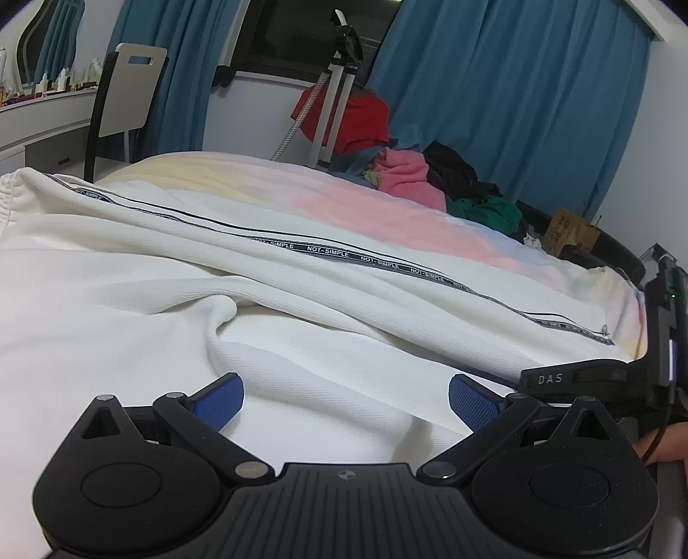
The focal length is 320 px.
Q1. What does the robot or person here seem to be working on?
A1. It looks like a white garment or cloth laid out on a bed is being handled, perhaps to fold it.

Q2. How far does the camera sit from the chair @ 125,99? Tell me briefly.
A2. Around 857 millimetres.

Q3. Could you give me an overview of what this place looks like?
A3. This looks like a bedroom, with a large white piece of fabric spread over a pastel bedsheet in front of a black gripper with blue pads. Behind the bed are long blue curtains, a dark window and a pile of colorful clothes. A chair stands beside a white table at the left, and part of a hand and another dark device show at the right.

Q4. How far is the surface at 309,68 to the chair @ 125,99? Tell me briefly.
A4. Close to 987 millimetres.

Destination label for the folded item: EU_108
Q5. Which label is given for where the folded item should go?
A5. The folded item should go to EU_108.

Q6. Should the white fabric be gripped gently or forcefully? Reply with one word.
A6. Gently

